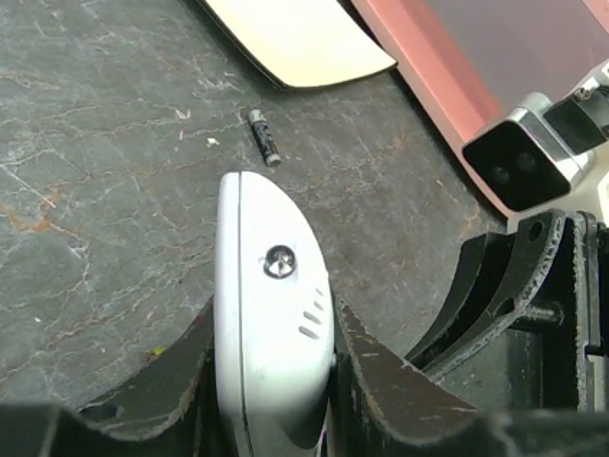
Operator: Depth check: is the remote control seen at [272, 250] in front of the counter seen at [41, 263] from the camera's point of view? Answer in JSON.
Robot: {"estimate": true}
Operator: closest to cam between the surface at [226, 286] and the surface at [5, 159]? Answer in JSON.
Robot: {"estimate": "surface at [226, 286]"}
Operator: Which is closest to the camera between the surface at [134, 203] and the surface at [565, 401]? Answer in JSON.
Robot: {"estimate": "surface at [565, 401]"}
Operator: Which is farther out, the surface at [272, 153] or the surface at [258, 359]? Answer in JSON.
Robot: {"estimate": "surface at [272, 153]"}
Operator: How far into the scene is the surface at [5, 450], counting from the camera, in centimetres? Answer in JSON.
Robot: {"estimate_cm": 3}
